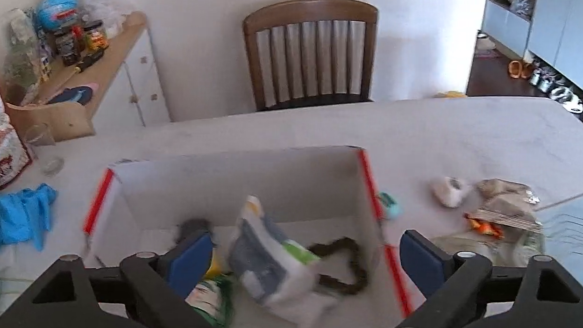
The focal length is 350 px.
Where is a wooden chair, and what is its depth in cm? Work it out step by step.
Location: (310, 53)
Endpoints: (246, 58), (375, 46)
Span in the image = √((375 - 246)² + (58 - 46)²) = 130 px
True span ≈ 43.7 cm
Depth = focal length × true span / span in the image = 350 × 43.7 / 130 = 117.7 cm
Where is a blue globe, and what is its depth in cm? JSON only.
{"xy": [57, 10], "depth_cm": 79.7}
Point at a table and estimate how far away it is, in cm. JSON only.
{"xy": [474, 130], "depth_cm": 55.4}
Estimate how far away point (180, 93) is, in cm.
123.3
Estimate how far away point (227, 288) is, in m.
0.337
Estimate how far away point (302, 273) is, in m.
0.283
